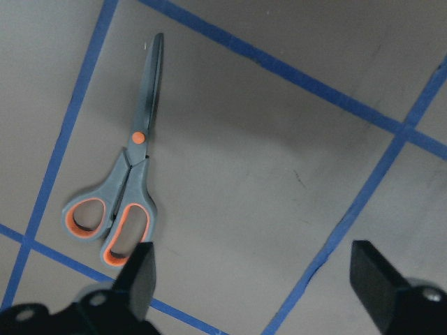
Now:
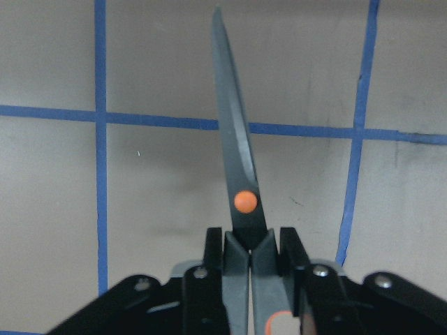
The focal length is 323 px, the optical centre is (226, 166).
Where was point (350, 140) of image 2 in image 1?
[392, 136]
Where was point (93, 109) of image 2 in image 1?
out of view
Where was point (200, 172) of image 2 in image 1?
[207, 100]
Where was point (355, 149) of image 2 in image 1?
[392, 147]
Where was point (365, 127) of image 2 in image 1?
[416, 128]
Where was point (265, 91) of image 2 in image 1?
[323, 35]
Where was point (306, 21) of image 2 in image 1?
out of view
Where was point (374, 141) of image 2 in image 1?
[418, 149]
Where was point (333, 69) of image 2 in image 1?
[413, 44]
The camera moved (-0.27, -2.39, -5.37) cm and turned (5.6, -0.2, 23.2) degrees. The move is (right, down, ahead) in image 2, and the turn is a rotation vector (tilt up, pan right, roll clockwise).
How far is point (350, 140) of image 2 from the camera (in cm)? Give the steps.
Same point in image 1: (392, 136)
Lens distortion: small
With the camera's turn undone = (392, 136) rotated by (-5.6, 0.2, -23.2) degrees = (372, 104)
Disparity in y = 104 - 140 = -36 px
Pixels from centre = 104 - 166 = -62 px
Depth = (focal length * move down - pixels from centre * move ahead) / disparity = (323 * (-2.39) - (-62) * (-5.37)) / (-36) = (-771.97 - 332.94) / (-36) = -1104.91 / (-36) = 30.7 cm
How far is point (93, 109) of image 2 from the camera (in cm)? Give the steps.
Same point in image 1: out of view, so can't triangulate
Depth: about 31.0 cm
